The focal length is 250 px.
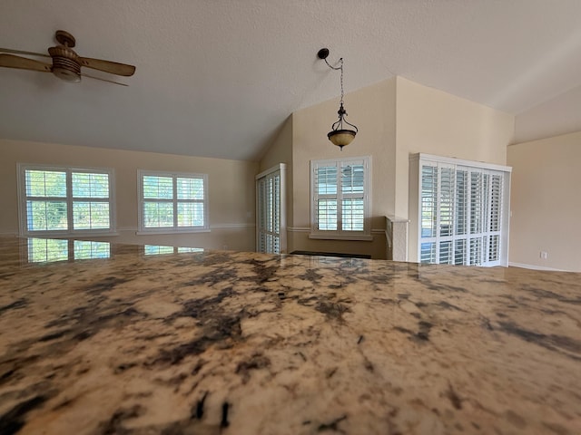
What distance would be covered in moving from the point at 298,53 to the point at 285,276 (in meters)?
2.96

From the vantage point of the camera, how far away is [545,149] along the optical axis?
447 cm

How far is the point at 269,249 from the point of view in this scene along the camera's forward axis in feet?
15.7

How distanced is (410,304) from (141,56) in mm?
3469

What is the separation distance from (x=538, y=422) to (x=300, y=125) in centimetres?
395

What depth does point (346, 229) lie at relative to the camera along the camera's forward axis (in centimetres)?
362

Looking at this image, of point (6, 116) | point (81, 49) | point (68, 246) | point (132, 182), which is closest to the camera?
point (68, 246)

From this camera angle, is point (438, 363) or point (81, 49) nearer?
point (438, 363)

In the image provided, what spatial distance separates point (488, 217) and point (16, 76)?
22.3 ft

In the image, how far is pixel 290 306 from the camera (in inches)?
21.0

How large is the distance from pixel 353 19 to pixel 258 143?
2.60 meters

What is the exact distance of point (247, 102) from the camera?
3.63 m

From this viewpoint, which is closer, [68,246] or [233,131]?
[68,246]

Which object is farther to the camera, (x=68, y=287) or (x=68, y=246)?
(x=68, y=246)

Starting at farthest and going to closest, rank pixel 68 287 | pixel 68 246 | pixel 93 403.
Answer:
pixel 68 246
pixel 68 287
pixel 93 403

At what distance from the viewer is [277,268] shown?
2.82ft

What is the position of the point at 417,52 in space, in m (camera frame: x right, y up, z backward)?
(1.50, 1.97, -3.00)

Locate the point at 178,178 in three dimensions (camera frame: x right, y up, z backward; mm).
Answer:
(-2205, 759, -4977)

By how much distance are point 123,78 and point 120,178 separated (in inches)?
81.1

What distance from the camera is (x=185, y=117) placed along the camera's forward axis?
3820 millimetres

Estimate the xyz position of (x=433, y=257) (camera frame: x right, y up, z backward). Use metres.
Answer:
(2.05, -0.58, -3.64)

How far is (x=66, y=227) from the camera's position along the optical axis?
422 cm

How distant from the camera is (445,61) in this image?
3180mm
